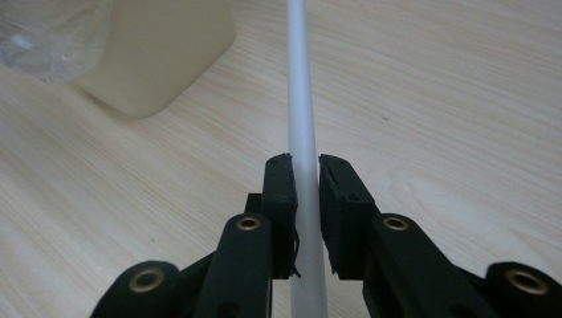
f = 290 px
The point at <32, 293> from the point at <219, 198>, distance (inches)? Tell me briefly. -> The distance is about 5.2 in.
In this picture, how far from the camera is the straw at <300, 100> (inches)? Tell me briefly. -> 5.6 in from the camera.
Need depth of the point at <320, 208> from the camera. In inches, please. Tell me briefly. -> 4.0 in or so.
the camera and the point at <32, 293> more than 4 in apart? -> Yes.
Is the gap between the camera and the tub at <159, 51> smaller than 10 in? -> Yes.
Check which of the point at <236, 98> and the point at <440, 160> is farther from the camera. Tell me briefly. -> That would be the point at <236, 98>.
